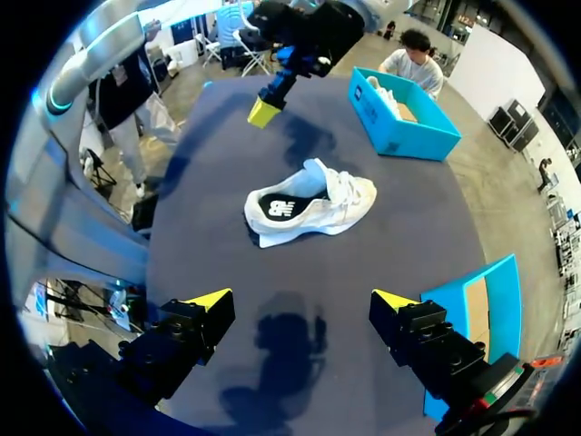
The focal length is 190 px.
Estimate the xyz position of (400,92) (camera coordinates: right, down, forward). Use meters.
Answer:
(0.431, -0.578, 0.614)

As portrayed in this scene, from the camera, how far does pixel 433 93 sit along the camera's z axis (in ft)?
3.532

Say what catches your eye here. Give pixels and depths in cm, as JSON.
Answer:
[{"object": "sneaker", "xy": [313, 204], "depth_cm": 31.3}]

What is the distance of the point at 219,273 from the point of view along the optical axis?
0.363 m

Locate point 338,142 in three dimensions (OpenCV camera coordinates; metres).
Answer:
(0.105, -0.242, 0.528)

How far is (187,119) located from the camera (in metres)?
0.555

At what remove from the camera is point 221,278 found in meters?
0.359

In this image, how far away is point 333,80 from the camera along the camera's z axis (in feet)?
2.346

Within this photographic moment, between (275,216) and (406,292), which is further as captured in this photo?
(406,292)

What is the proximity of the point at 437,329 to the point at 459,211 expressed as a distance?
2.019 feet

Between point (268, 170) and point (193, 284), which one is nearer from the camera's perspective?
point (193, 284)

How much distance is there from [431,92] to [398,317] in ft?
6.185

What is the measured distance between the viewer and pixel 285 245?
15.62 inches

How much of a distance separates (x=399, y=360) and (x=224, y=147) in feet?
1.929

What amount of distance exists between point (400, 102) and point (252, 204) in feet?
2.711

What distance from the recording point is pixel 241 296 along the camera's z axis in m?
0.349

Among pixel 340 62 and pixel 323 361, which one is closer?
pixel 323 361

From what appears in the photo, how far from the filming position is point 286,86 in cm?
17.3
